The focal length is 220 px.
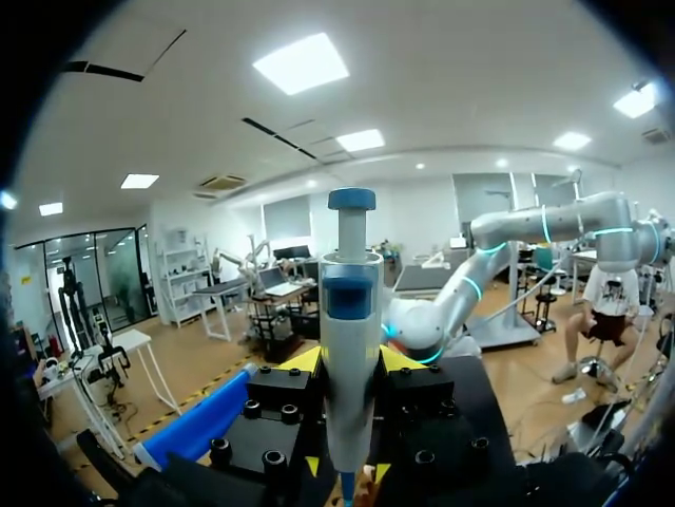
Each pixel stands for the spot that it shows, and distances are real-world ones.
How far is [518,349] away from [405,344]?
219.9 centimetres

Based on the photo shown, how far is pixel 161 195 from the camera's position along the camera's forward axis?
3.146m

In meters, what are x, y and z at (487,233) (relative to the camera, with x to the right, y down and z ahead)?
(0.388, -0.084, 0.535)

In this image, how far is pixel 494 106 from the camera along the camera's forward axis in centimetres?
168.6

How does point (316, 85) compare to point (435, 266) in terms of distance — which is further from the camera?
point (435, 266)

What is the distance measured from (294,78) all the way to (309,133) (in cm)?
122.2

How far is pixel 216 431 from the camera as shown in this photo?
236mm

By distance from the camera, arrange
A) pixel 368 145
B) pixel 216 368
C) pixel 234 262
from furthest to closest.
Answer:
pixel 368 145, pixel 234 262, pixel 216 368

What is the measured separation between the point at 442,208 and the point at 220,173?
4676mm

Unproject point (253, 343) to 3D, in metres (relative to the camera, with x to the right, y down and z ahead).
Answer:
(-1.270, 1.068, 2.691)

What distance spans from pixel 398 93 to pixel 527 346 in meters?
2.895

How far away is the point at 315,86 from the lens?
151.8cm

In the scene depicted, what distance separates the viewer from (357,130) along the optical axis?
257.8 cm

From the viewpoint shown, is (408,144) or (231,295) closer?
(408,144)

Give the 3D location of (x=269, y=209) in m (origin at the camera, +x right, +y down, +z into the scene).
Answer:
(-2.244, -1.553, 5.987)

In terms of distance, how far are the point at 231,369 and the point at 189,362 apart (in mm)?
715

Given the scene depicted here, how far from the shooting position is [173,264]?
359.3 cm

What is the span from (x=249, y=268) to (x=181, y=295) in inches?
89.25

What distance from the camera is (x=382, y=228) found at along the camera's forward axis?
5.161 metres

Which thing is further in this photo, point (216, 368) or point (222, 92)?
point (216, 368)

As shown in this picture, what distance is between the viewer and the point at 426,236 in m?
4.941

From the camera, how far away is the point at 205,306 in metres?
4.127

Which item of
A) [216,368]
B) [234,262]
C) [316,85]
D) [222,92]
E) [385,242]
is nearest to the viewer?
[222,92]
